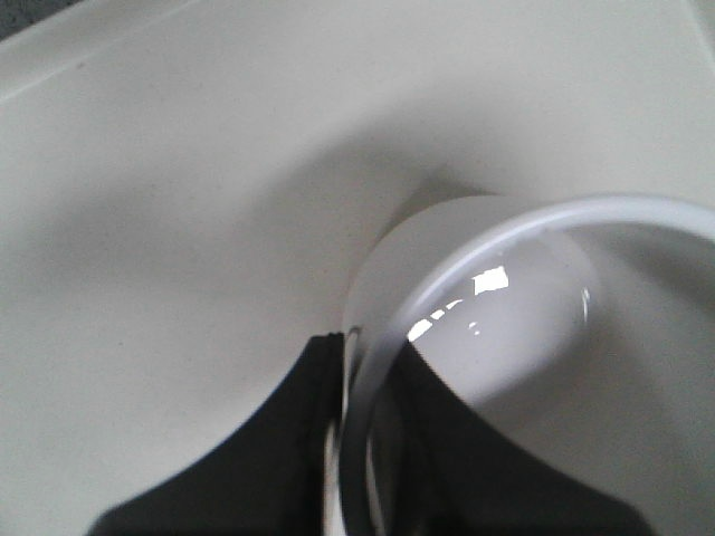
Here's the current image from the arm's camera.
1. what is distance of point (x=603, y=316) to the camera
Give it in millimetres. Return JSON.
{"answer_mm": 177}
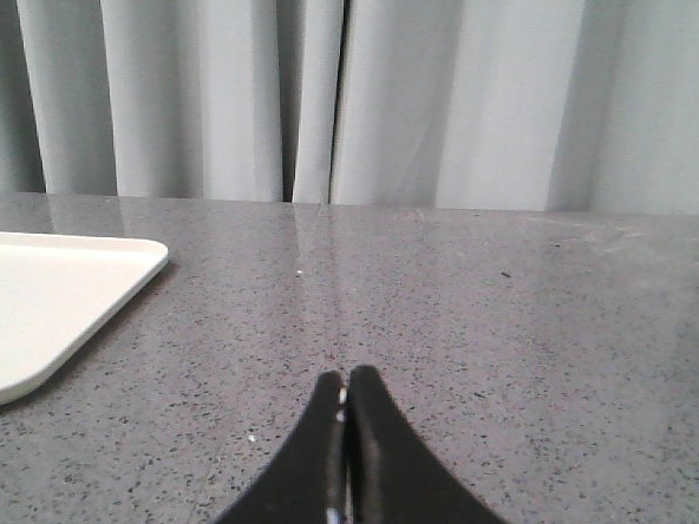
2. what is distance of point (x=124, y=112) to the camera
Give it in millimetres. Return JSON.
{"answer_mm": 627}
